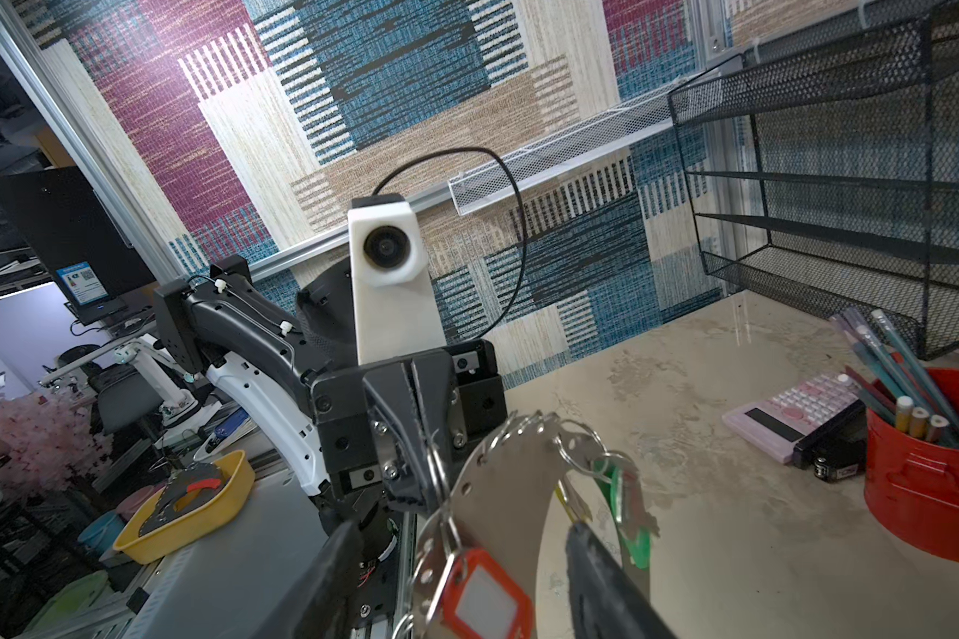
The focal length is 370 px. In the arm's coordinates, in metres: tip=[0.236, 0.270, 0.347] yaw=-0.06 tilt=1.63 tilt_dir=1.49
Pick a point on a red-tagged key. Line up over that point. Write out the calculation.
Red-tagged key: at (484, 601)
Where the gripper would land: (465, 541)
Error right in the picture ~ 0.002 m
Error up in the picture ~ -0.010 m
Picture right, in the arm's axes = (cos(yaw), sin(yaw)) = (cos(-0.06), sin(-0.06)) = (0.998, -0.060)
Picture up, in the arm's axes = (-sin(yaw), cos(yaw)) = (0.060, 0.998)
Move = error right * picture right + error up * picture up = 0.002 * (0.998, -0.060) + (-0.010) * (0.060, 0.998) = (0.001, -0.010) m
New position = tip + move = (0.236, 0.270) + (0.001, -0.010) = (0.237, 0.260) m
Length of the move = sqrt(0.001**2 + (-0.010)**2) = 0.010 m
Lined up before the move (within 0.02 m)? 0.010 < 0.02, so yes
